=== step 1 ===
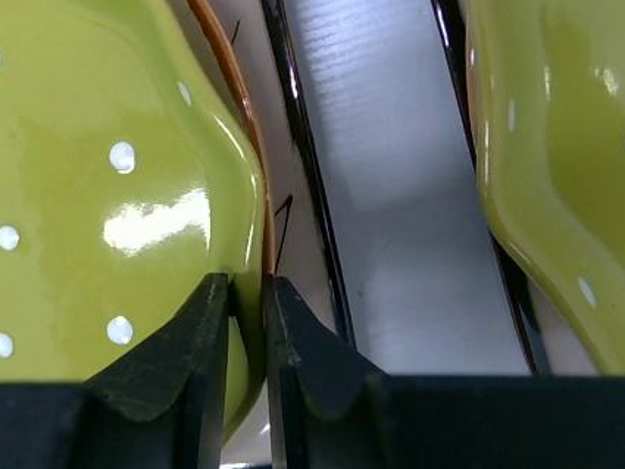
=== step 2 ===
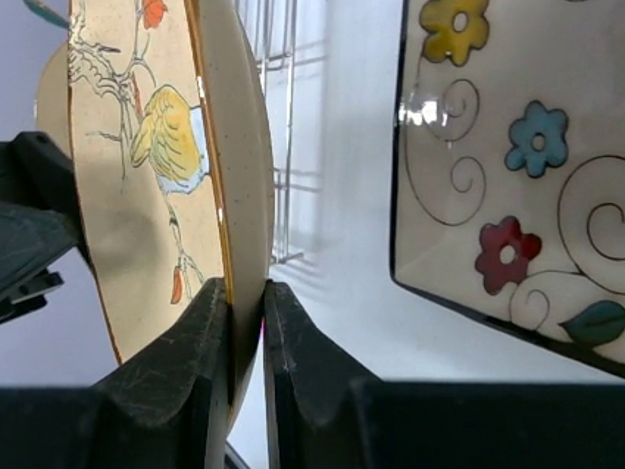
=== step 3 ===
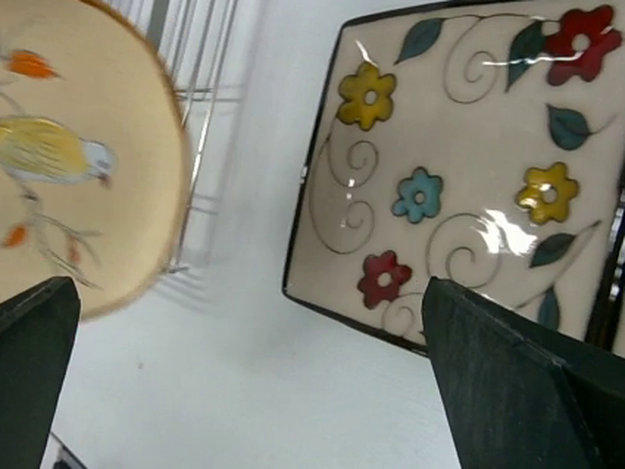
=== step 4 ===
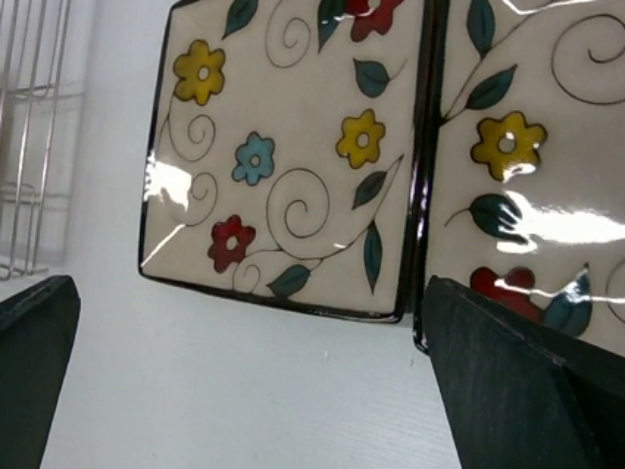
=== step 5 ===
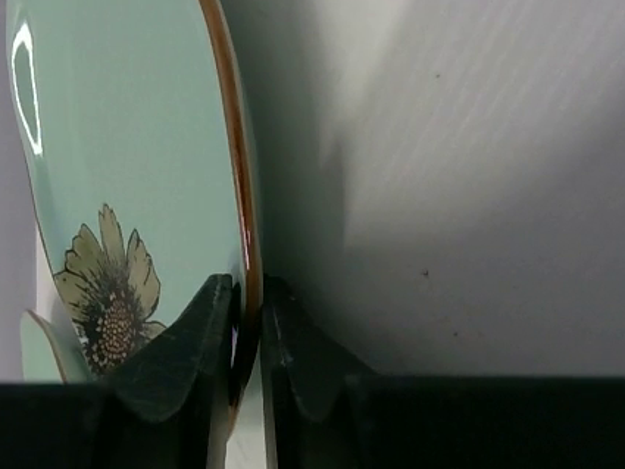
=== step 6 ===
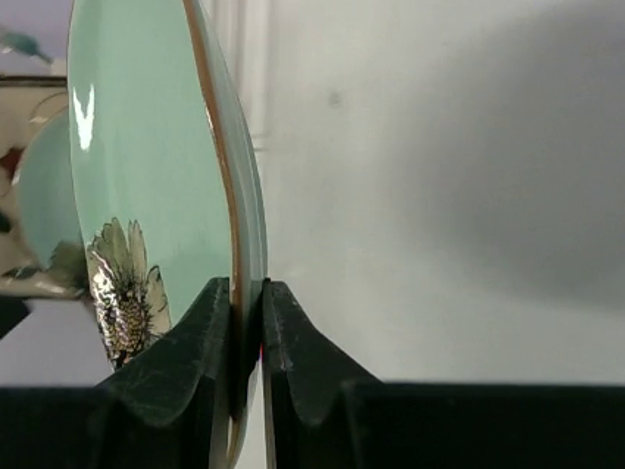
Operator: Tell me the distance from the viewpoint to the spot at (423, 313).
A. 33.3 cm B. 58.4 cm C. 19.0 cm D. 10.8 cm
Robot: A
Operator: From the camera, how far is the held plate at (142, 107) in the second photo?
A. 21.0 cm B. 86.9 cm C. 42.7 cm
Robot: A
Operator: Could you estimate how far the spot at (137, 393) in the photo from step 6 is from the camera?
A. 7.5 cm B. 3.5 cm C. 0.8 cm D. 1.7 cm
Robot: A
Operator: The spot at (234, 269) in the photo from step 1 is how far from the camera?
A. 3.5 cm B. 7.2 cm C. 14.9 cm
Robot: C
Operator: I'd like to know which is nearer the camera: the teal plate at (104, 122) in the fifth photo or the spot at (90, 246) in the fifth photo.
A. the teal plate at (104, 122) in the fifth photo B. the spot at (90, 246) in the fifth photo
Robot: A
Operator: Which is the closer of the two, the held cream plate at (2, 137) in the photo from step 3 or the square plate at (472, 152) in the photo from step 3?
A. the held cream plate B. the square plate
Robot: A
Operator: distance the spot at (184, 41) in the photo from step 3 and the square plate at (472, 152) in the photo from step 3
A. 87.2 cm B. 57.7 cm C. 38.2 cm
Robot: C
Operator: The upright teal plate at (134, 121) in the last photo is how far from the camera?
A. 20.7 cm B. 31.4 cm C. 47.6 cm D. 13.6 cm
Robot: A
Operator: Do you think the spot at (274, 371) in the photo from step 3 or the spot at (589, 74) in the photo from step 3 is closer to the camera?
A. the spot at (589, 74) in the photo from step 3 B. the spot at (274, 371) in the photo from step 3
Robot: A
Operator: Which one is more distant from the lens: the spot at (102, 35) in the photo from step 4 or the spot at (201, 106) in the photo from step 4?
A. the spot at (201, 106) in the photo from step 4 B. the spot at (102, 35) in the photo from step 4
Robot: B
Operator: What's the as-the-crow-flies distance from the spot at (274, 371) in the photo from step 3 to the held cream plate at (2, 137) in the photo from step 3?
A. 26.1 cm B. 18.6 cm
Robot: A
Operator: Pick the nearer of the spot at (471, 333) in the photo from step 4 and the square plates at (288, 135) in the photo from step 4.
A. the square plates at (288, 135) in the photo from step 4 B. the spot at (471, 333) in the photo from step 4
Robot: B
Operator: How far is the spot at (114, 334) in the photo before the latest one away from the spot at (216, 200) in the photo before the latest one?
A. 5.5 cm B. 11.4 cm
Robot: B
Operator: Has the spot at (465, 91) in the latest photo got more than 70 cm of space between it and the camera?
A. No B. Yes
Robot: A
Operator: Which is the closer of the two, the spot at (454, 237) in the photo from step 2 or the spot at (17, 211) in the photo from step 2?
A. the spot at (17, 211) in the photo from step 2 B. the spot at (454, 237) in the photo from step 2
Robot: A
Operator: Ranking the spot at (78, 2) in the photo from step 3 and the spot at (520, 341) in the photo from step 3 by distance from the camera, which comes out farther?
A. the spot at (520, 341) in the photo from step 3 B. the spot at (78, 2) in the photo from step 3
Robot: B
